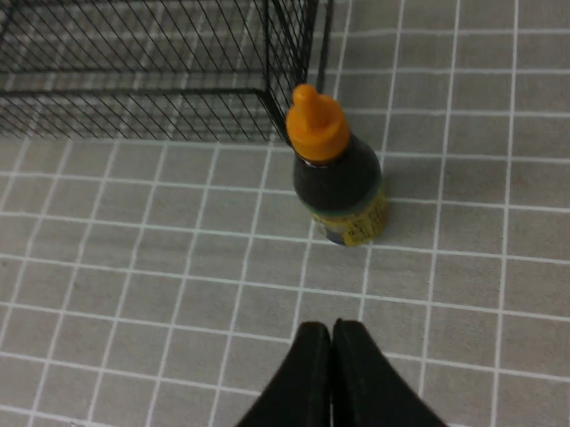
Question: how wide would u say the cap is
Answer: That'd be about 3.1 centimeters.

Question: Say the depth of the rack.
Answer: That's 51.7 centimeters.

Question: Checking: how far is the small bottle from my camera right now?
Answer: Estimated at 31.1 centimeters.

